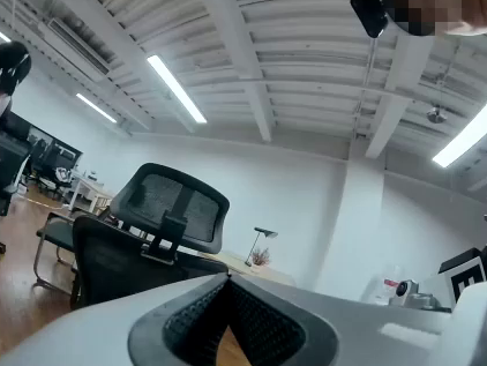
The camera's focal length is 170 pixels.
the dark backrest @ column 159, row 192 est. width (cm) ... 17.0
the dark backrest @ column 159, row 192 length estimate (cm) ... 30.0
